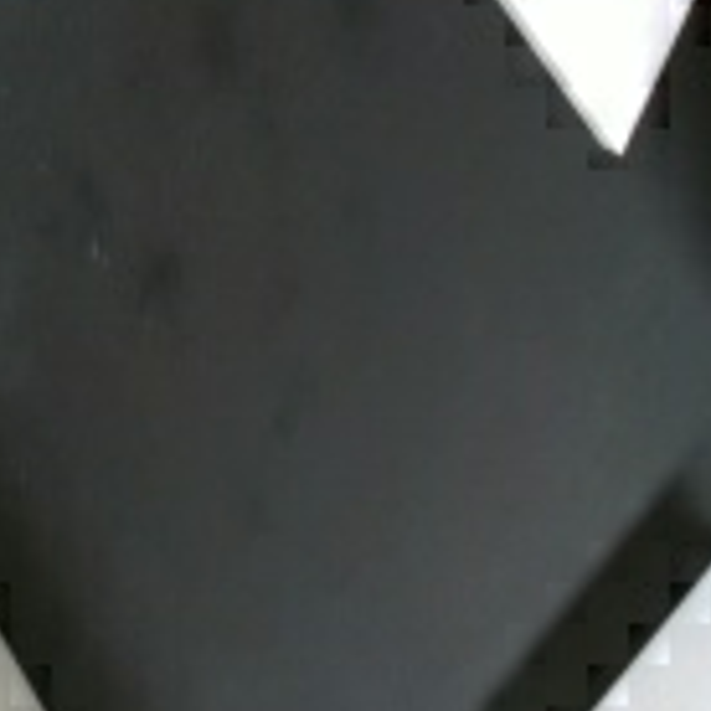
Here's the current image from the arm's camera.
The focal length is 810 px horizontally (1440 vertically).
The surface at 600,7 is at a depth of 17.9 centimetres.
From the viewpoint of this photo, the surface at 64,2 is 18.0 centimetres away.
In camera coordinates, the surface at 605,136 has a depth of 18.7 centimetres.
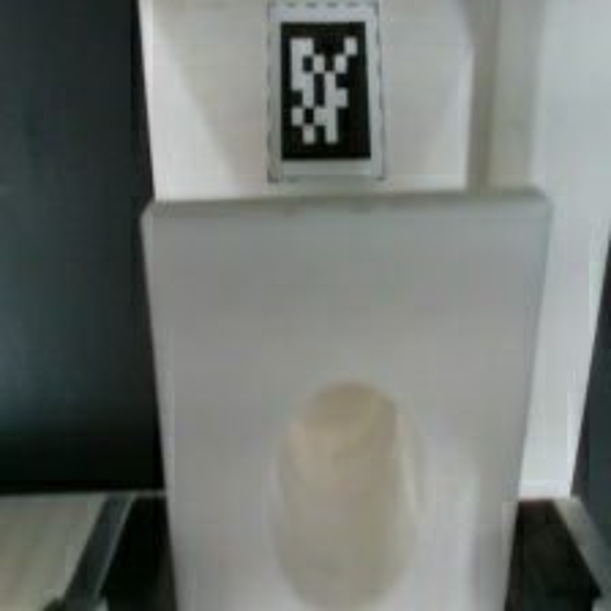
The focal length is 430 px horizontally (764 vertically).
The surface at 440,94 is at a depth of 10.2 centimetres.
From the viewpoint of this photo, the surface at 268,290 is 5.4 centimetres away.
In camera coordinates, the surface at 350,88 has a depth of 9.9 centimetres.
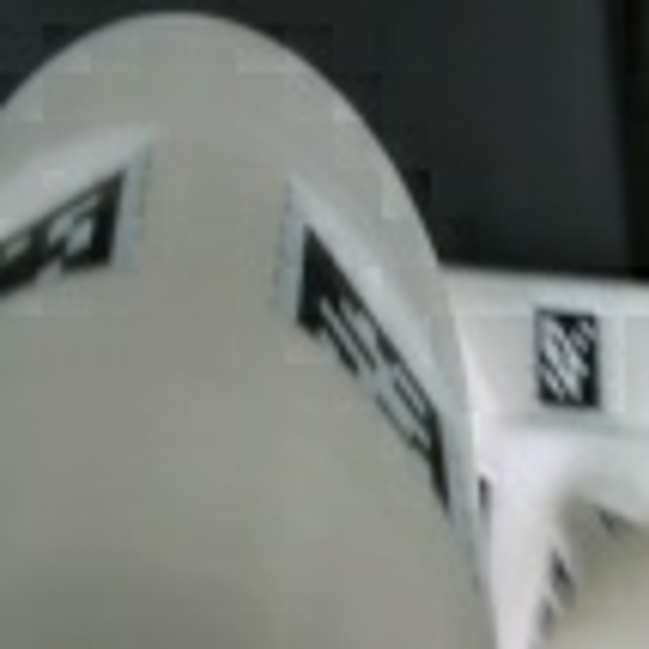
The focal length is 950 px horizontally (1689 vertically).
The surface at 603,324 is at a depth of 27.5 centimetres.
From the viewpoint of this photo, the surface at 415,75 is 29.9 centimetres away.
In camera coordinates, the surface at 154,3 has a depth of 29.8 centimetres.
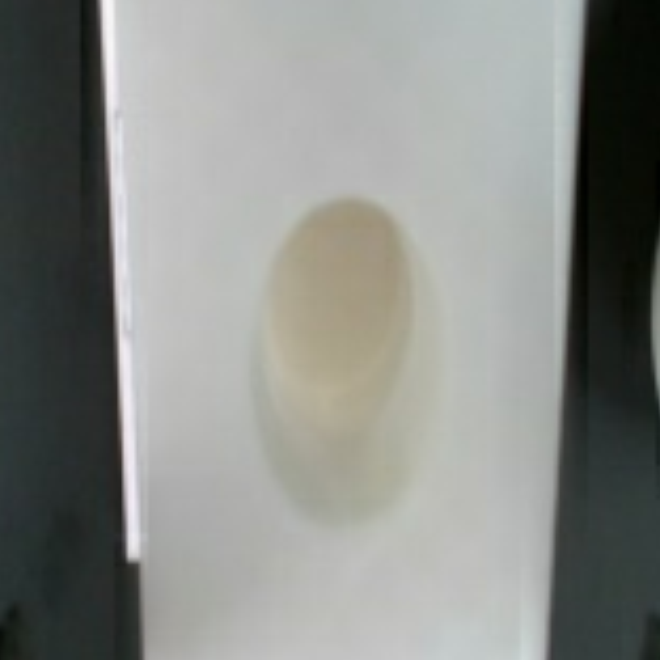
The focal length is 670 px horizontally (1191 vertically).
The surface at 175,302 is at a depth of 8.1 centimetres.
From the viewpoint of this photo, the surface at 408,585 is 9.0 centimetres away.
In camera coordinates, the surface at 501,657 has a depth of 9.2 centimetres.
